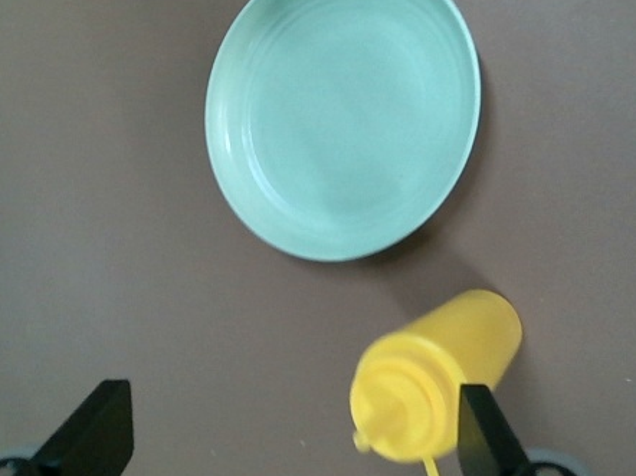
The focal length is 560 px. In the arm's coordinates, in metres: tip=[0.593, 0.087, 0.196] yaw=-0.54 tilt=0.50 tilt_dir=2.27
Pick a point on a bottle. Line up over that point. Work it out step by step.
Bottle: pixel (438, 386)
Going straight down, the gripper lands at: (374, 353)
Offset right in the picture ≈ 0.025 m
Offset up in the picture ≈ -0.009 m
Picture right, in the arm's axes = (cos(yaw), sin(yaw)) = (cos(-0.54), sin(-0.54)) = (0.858, -0.514)
Picture up, in the arm's axes = (-sin(yaw), cos(yaw)) = (0.514, 0.858)
Move = offset right · picture right + offset up · picture up = 0.025 · (0.858, -0.514) + (-0.009) · (0.514, 0.858) = (0.017, -0.021) m
New position = tip + move = (0.593, 0.087) + (0.017, -0.021) = (0.610, 0.066) m
Distance to move = √(0.017² + (-0.021)²) = 0.027 m
Already lined up (within 0.02 m)? 0.027 ≥ 0.02, so no
